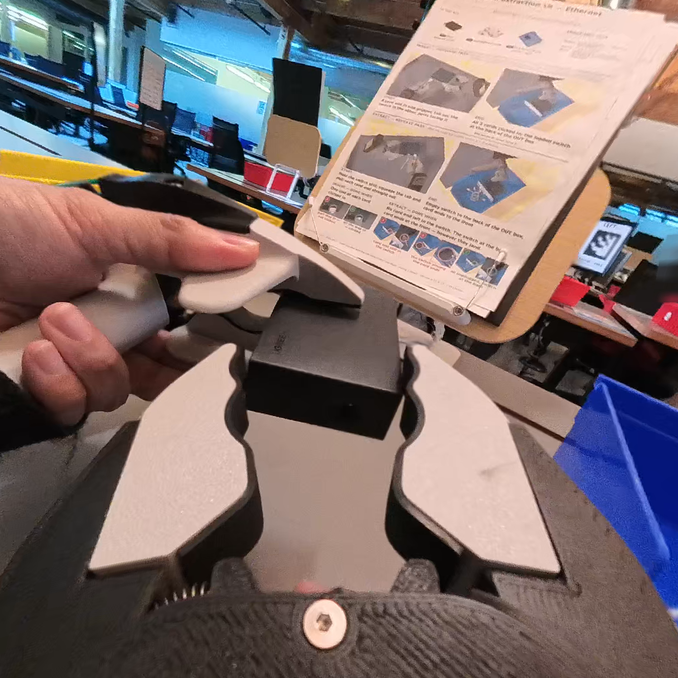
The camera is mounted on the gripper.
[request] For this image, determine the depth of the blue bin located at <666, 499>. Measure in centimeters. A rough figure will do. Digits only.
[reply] 36
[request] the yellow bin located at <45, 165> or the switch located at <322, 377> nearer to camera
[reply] switch
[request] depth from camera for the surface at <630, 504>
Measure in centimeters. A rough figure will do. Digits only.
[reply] 18
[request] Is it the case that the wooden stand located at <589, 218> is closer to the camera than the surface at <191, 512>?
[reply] nope
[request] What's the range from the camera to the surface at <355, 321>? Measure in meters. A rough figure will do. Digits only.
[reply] 0.15
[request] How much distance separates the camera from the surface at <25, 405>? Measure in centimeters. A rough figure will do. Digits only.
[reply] 11
